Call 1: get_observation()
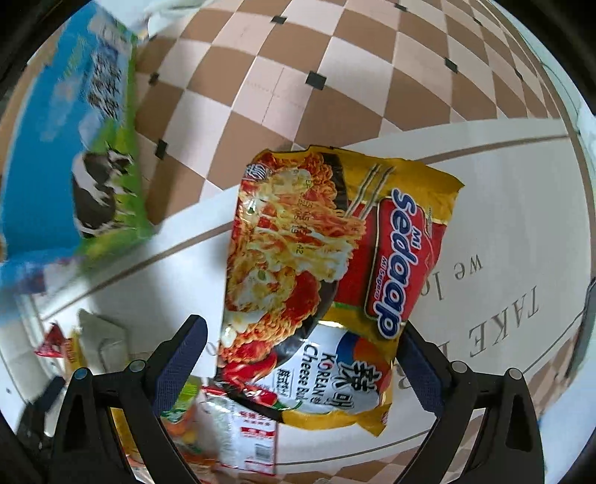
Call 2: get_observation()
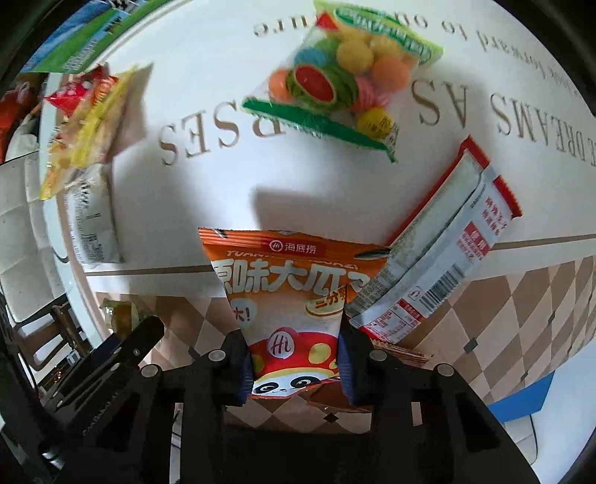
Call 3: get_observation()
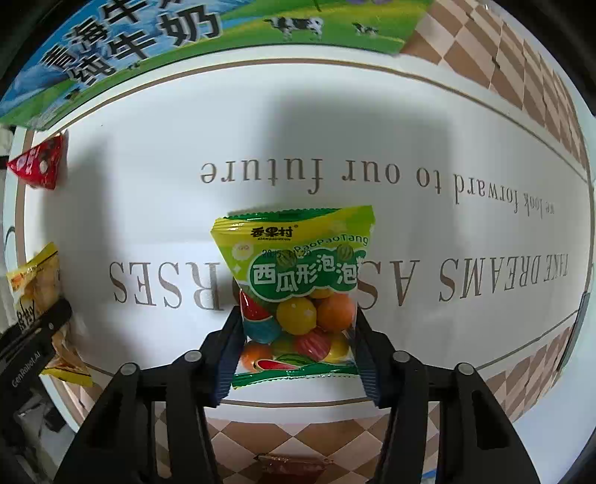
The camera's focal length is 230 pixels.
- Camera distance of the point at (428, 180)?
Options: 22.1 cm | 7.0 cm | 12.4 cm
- 12.4 cm
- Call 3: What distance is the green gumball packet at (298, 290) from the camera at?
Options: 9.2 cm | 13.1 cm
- 9.2 cm
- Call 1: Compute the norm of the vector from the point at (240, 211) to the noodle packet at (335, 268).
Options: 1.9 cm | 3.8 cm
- 3.8 cm
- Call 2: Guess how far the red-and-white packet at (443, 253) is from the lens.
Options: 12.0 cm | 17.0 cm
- 12.0 cm
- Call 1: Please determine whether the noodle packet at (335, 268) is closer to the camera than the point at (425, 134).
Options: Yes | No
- Yes
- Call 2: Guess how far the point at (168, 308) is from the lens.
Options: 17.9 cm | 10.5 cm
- 17.9 cm
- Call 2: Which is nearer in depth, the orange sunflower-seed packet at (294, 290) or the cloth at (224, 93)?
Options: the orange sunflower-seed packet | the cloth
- the orange sunflower-seed packet
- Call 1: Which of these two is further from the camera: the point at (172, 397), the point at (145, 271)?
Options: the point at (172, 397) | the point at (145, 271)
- the point at (145, 271)
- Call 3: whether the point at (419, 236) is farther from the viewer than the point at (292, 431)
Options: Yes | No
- No
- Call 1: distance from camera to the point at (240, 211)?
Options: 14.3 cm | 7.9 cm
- 7.9 cm
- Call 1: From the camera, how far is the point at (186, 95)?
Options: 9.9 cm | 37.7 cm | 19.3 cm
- 9.9 cm
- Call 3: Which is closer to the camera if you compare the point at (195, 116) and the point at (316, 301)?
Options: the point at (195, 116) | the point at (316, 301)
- the point at (316, 301)
